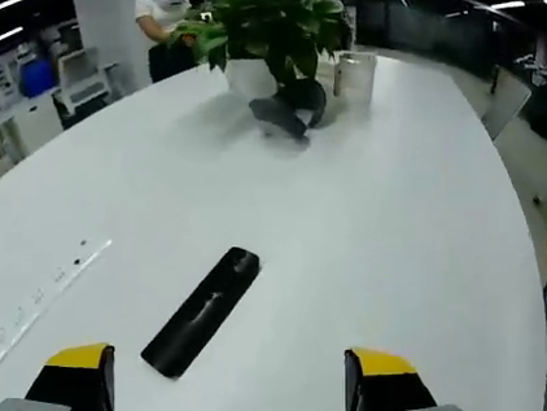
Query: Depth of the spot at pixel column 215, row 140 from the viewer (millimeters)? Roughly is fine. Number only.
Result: 501
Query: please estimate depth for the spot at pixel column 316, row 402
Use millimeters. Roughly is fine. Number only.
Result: 178
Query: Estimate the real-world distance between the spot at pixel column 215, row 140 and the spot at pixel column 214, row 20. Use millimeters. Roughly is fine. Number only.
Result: 263
